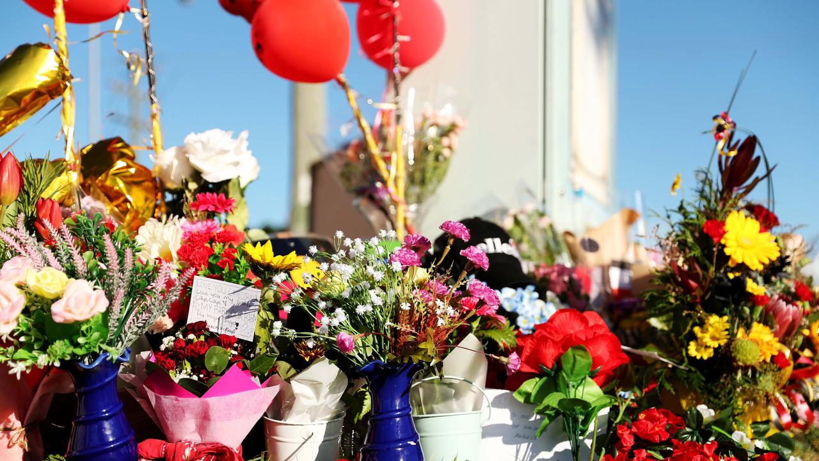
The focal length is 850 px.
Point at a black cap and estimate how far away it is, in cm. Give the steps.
Pixel: (493, 250)
Endpoints: (441, 234), (534, 280)
Size in pixels = √((534 - 441)² + (280 - 234)²) = 104 px
Actual size ≈ 18.4 cm
Distance from the camera = focal length · actual size / size in pixels = 850 · 18.4 / 104 = 150.4 cm
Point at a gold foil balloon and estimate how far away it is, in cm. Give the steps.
Pixel: (119, 181)
Endpoints: (91, 145), (146, 219)
Size in pixels = √((146 - 91)² + (219 - 145)²) = 92 px
Actual size ≈ 16.0 cm
Distance from the camera = focal length · actual size / size in pixels = 850 · 16.0 / 92 = 147.8 cm
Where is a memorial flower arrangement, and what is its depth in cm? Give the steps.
Pixel: (379, 298)
Endpoints: (253, 268), (499, 300)
Size in pixels = √((499 - 253)² + (300 - 268)²) = 248 px
Actual size ≈ 31.6 cm
Distance from the camera = focal length · actual size / size in pixels = 850 · 31.6 / 248 = 108.3 cm
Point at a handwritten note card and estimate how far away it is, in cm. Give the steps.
Pixel: (224, 307)
Endpoints: (190, 292), (256, 320)
Size in pixels = √((256 - 190)² + (320 - 292)²) = 72 px
Actual size ≈ 9.5 cm
Distance from the camera = focal length · actual size / size in pixels = 850 · 9.5 / 72 = 112.2 cm
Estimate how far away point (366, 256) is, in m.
1.120
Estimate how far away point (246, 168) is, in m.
1.455
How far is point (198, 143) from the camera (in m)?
1.406
